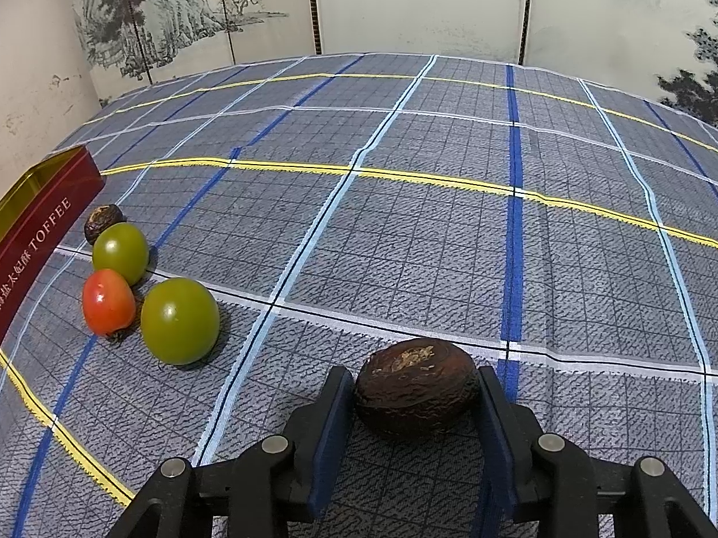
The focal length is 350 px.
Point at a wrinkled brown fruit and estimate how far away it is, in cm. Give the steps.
Position in the image: (416, 394)
Edges: (355, 387), (477, 387)
Size in pixels = 477 - 355 = 122 px
True size ~ 3.8 cm
Depth = focal length * true size / size in pixels = 350 * 3.8 / 122 = 10.9 cm
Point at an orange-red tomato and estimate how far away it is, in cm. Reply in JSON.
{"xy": [107, 301], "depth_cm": 12.4}
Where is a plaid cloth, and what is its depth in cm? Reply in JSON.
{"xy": [470, 242], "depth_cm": 17.7}
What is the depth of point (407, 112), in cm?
28.3
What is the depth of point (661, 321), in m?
0.14
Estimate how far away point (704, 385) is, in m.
0.12
